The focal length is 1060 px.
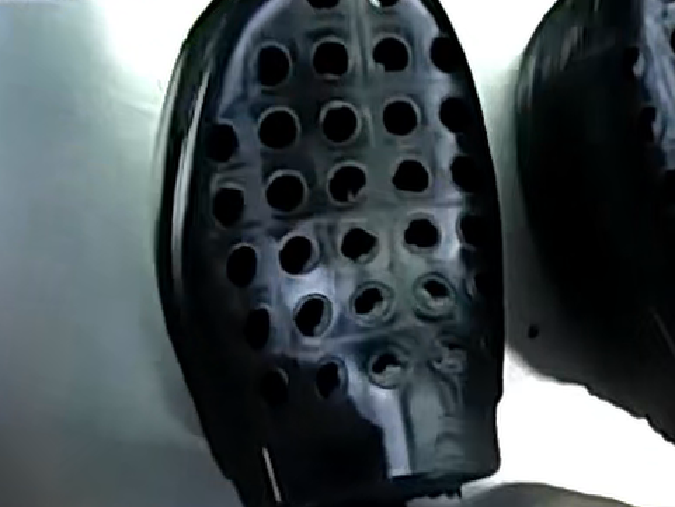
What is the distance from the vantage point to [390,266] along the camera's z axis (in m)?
0.262

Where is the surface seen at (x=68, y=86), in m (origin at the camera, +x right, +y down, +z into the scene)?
(-0.124, -0.077, 0.504)

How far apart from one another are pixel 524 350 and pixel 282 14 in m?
0.172

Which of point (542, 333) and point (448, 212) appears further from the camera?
point (542, 333)

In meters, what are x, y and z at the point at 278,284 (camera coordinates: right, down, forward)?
(-0.015, 0.008, 0.270)

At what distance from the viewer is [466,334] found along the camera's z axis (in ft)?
0.848

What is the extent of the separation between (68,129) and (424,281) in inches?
11.19

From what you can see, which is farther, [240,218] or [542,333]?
[542,333]

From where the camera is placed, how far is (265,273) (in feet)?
0.898

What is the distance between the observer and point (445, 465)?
0.240 m

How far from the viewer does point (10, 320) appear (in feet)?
1.495

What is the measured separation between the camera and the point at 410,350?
0.829ft

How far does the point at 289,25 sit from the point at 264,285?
66 millimetres

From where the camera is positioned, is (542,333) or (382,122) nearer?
(382,122)

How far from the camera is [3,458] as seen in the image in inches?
18.35

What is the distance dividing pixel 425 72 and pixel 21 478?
303 mm

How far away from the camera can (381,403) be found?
25.1 centimetres

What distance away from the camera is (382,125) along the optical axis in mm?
269

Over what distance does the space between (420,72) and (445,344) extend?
0.236 feet

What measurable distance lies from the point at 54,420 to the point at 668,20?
0.353 m

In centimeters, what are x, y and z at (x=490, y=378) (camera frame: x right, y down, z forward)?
(3.9, 3.2, 26.6)
